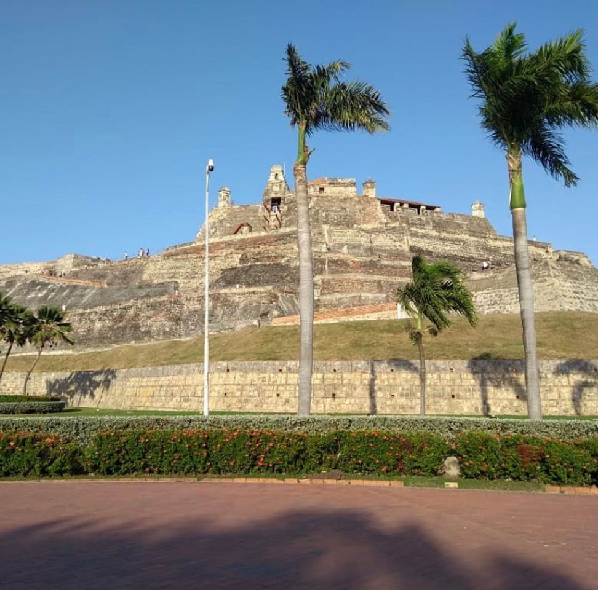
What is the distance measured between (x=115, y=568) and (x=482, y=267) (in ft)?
185

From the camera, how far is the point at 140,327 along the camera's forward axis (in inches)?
2146

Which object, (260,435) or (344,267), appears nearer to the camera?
(260,435)

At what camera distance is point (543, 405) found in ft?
86.5

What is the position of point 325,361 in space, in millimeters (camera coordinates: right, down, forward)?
(1207, 3054, 30406)

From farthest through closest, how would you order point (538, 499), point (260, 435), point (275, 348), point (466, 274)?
point (466, 274)
point (275, 348)
point (260, 435)
point (538, 499)

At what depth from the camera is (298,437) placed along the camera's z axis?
47.0 feet

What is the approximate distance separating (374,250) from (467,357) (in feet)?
106

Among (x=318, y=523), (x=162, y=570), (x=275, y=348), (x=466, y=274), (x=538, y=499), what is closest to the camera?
(x=162, y=570)

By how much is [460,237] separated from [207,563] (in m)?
61.6

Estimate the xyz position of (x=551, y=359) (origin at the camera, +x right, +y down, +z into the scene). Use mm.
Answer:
(10379, 2667, 27062)

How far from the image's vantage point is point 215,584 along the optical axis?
625 cm

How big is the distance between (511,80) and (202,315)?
40.2 meters

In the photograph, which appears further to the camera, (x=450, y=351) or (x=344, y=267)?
(x=344, y=267)

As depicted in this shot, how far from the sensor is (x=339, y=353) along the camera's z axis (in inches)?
1270

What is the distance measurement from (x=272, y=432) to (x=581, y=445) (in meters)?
6.34

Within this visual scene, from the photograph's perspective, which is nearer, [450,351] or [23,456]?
[23,456]

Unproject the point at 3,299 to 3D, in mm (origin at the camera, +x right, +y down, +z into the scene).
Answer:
(-17409, 272, 38781)

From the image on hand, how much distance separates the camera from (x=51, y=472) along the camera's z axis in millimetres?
14367

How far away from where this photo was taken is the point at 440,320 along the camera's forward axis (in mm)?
23719

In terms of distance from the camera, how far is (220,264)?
62.9 m

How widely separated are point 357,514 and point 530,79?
1194 centimetres

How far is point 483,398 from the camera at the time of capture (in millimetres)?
27281
